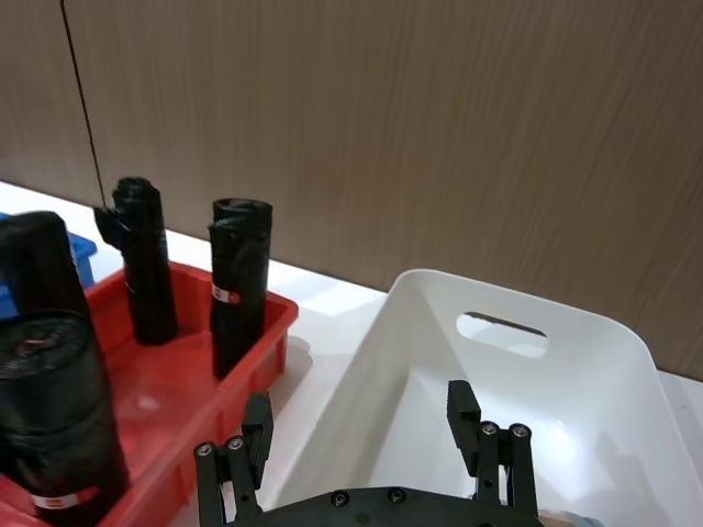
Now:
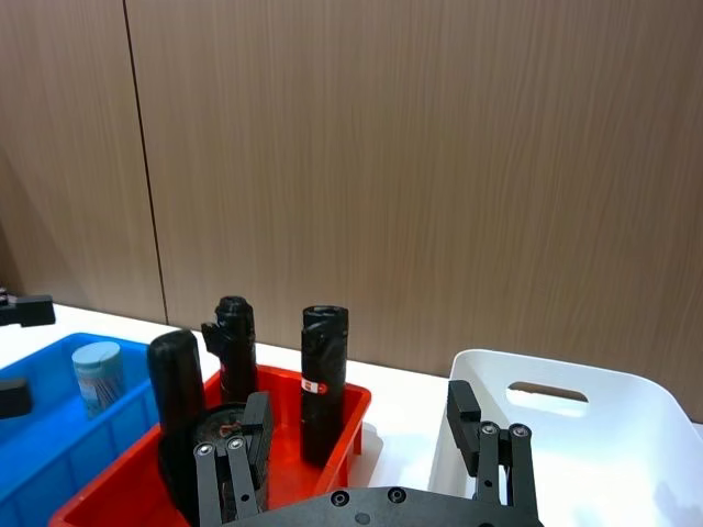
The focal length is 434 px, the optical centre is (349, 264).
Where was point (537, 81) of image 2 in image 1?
out of view
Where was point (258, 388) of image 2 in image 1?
[173, 289]
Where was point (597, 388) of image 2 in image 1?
[561, 327]
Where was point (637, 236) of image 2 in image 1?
[652, 150]
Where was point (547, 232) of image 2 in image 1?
[541, 134]
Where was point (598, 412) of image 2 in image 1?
[557, 353]
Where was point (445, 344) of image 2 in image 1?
[405, 259]
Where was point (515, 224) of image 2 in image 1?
[504, 121]
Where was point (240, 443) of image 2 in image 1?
on the gripper
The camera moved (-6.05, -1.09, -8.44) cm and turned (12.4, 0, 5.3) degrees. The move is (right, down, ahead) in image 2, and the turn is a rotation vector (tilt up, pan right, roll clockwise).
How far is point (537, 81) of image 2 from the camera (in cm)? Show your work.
Match in image 1: out of view, so can't triangulate
Depth by eye ≈ 46.8 cm
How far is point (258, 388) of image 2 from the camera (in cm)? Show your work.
Match in image 1: (173, 289)
Lens distortion: small
Without the rotation = (173, 289) rotated by (-12.4, 0, -5.3) degrees = (173, 403)
Shift in x = 173 - 258 = -85 px
Pixels from centre = 173 - 349 = -176 px
Depth = (focal length * move right - pixels from centre * move ahead) / shift = (434 * (-6.05) - (-176) * (-8.44)) / (-85) = (-2625.7 - 1485.44) / (-85) = -4111.14 / (-85) = 48.4 cm
